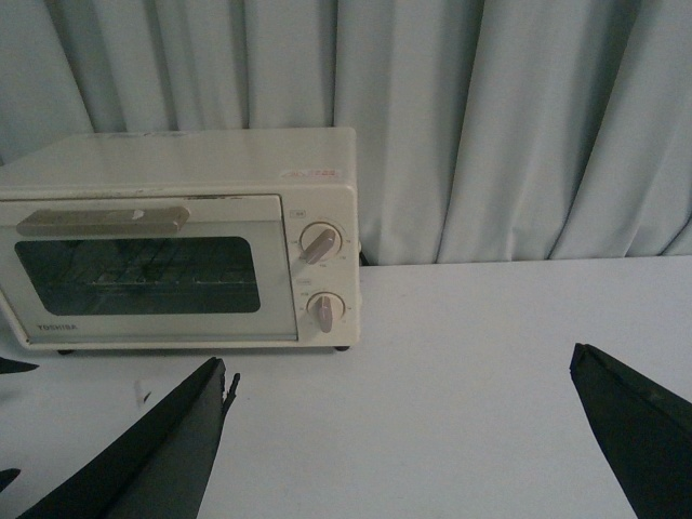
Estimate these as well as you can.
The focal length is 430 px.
The lateral offset of the oven at pixel <180, 234> from the gripper fingertips is 0.16m left.
The approach-axis offset between the TCP and the oven at pixel <180, 234> is 0.27m.
